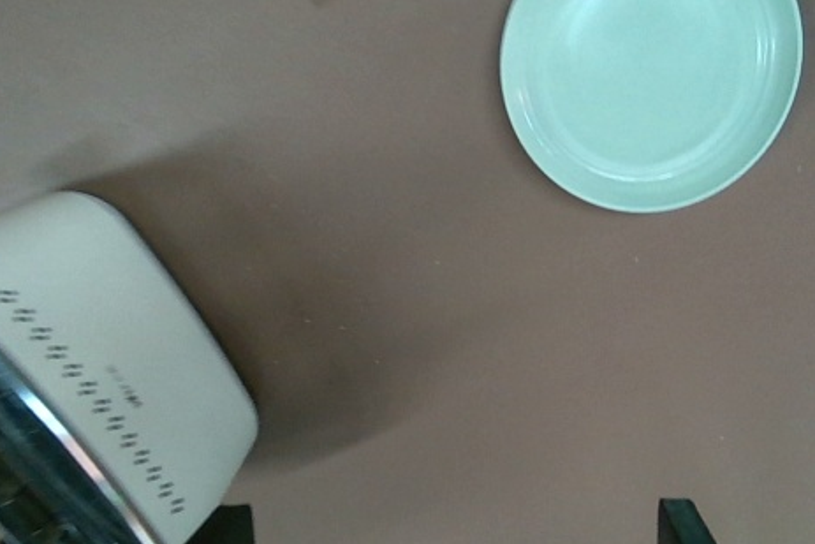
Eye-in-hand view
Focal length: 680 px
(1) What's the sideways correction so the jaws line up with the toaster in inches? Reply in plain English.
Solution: Maybe 8.8 in to the left.
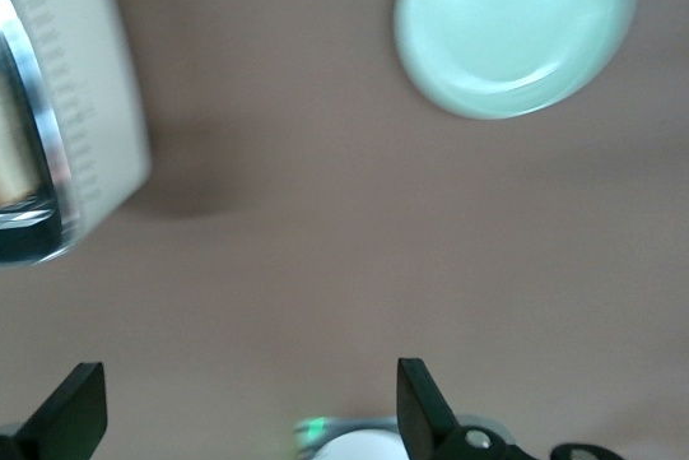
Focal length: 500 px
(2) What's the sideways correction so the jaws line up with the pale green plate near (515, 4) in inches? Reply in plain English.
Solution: Maybe 8.9 in to the right.
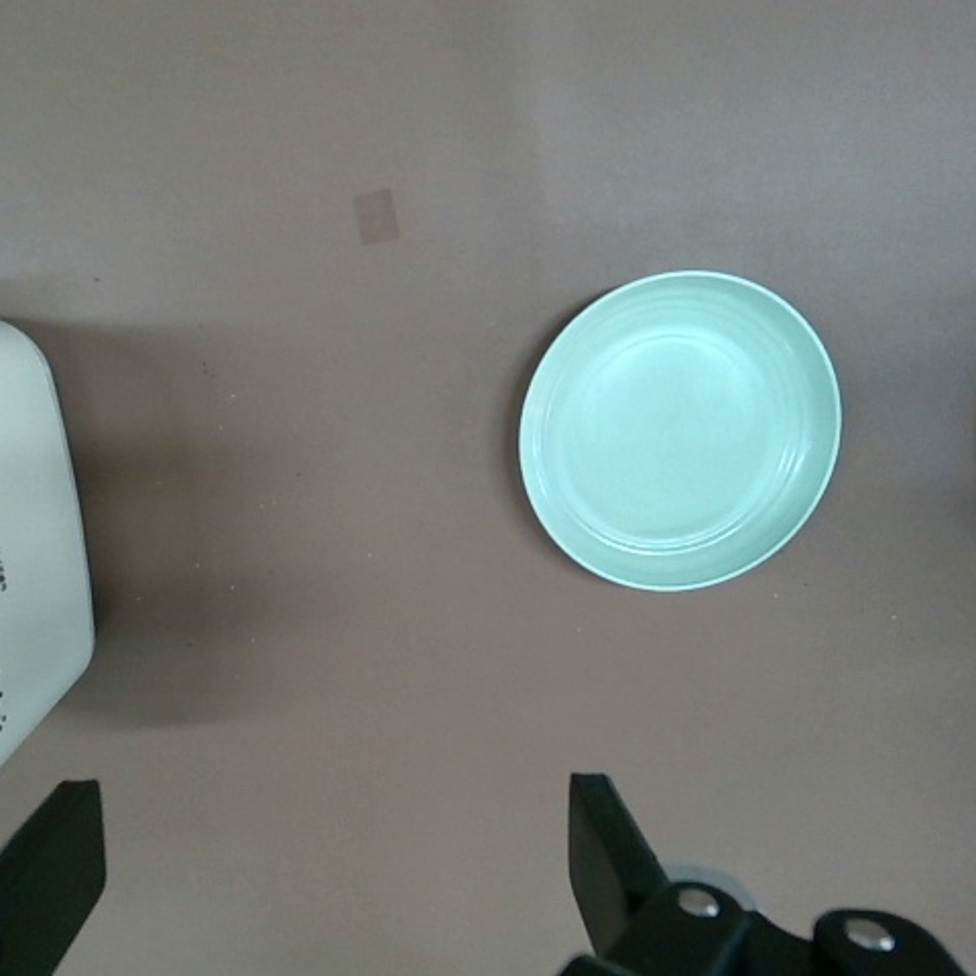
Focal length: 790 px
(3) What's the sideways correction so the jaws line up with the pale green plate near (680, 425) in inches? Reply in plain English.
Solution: Maybe 7.6 in to the right.
